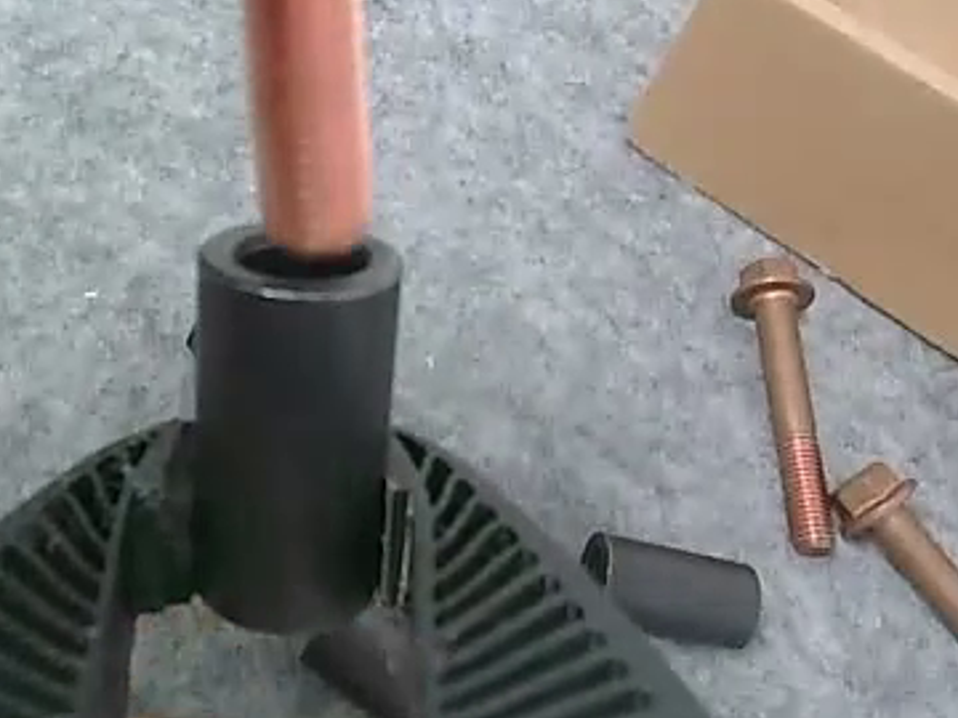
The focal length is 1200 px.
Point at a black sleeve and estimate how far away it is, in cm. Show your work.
Location: (291, 418)
Opposite edges: (277, 634), (298, 257)
Span in pixels = √((298 − 277)² + (634 − 257)²) = 378 px
True span ≈ 3.9 cm
Distance = focal length × true span / span in pixels = 1200 × 3.9 / 378 = 12.4 cm
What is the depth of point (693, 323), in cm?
31.1
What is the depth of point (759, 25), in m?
0.292
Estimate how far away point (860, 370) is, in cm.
31.5
